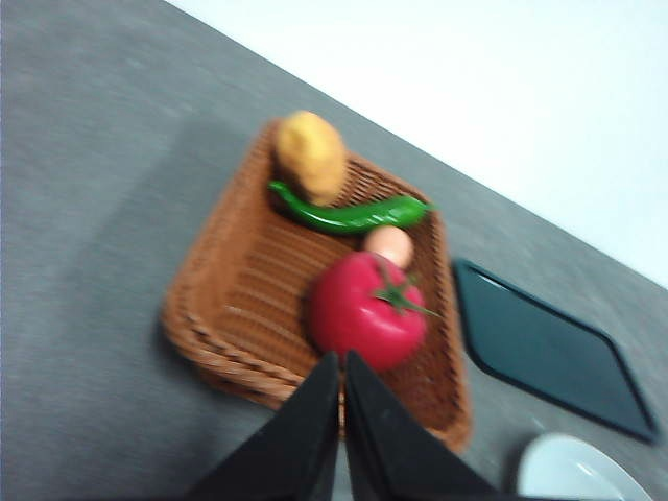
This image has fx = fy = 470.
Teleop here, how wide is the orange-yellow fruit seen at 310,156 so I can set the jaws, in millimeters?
roughly 78 mm

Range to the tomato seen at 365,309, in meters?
The camera is 0.300 m from the tomato seen at 365,309.

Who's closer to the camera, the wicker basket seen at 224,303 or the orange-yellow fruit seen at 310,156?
The wicker basket.

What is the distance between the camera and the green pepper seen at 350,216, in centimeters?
The depth is 43.8 cm.

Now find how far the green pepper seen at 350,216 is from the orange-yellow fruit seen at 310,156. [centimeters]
Around 7.8 cm.

